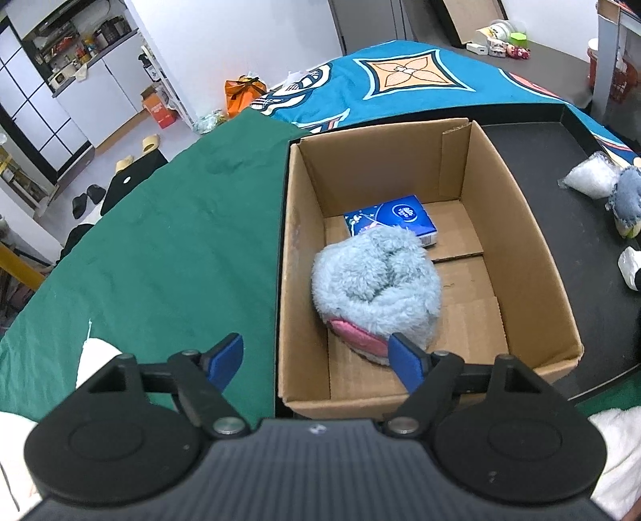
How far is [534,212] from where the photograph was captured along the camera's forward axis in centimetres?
24.1

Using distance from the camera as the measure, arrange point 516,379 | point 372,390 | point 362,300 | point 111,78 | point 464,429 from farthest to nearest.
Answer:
point 111,78 → point 372,390 → point 362,300 → point 516,379 → point 464,429

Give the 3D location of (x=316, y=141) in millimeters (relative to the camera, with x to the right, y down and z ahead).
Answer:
(0, -100, 224)

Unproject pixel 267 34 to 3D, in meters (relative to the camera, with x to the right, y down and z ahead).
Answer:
(-0.235, -1.131, 1.114)

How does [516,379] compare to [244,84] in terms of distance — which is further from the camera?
[244,84]

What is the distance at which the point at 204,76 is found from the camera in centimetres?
112.8

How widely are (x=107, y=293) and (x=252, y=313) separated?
0.259 meters

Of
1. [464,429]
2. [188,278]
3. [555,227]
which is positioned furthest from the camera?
[188,278]

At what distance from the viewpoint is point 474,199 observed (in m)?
0.227

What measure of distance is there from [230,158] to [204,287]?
22.1 cm

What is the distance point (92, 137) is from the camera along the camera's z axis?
178.3cm

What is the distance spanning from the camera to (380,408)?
0.121 m

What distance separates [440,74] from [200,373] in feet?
1.828

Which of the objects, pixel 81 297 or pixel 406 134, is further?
pixel 81 297

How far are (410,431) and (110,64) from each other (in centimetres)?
264.1

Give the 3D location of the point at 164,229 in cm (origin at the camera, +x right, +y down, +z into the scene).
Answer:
(-21.6, -5.4, 38.6)

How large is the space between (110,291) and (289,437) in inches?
16.60

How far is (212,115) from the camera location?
45.91 inches

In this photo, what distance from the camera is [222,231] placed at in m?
0.347

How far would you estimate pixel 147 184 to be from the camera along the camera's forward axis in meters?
0.463

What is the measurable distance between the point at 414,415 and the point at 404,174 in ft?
0.732

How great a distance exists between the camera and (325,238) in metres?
0.273

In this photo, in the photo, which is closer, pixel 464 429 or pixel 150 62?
pixel 464 429
